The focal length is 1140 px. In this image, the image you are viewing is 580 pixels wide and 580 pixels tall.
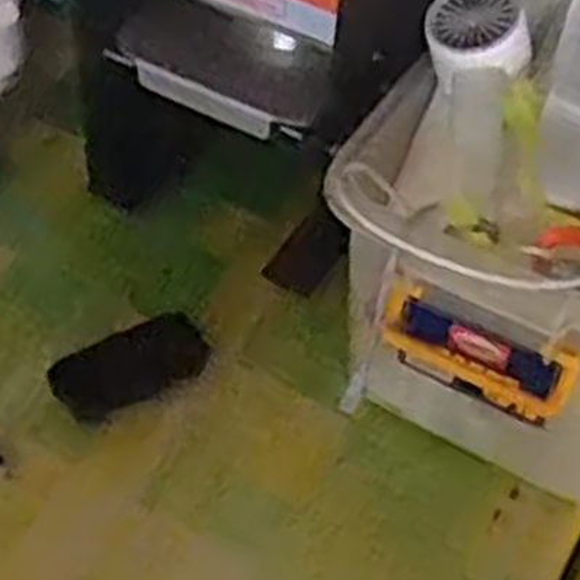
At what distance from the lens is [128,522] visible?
742 mm

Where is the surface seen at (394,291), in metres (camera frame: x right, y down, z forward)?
(0.060, 0.001, 0.669)

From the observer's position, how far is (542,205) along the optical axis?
2.104 feet

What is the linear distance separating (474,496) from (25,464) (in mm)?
303

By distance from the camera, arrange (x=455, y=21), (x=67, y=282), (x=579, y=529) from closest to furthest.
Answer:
1. (x=455, y=21)
2. (x=579, y=529)
3. (x=67, y=282)

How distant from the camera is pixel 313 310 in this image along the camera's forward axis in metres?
0.848

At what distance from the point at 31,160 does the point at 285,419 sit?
0.342m

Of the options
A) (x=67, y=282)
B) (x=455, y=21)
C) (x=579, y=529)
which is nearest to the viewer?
(x=455, y=21)

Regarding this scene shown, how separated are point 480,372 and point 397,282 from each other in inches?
2.94

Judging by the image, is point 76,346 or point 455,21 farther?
point 76,346

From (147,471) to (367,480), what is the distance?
149 millimetres

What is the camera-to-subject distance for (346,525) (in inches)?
29.71

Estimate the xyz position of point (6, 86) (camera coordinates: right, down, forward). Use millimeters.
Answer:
(-233, -167, 925)

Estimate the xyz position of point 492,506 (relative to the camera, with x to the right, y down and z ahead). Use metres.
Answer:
(0.134, 0.144, 0.764)

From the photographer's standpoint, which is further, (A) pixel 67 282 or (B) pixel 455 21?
(A) pixel 67 282

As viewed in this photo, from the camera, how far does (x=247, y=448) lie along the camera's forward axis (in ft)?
2.587

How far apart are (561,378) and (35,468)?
13.74 inches

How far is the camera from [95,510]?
2.444 ft

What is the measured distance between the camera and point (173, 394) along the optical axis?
806 millimetres

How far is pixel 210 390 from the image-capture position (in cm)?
81.3

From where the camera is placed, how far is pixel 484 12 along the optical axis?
679mm

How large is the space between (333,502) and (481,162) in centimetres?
25.5
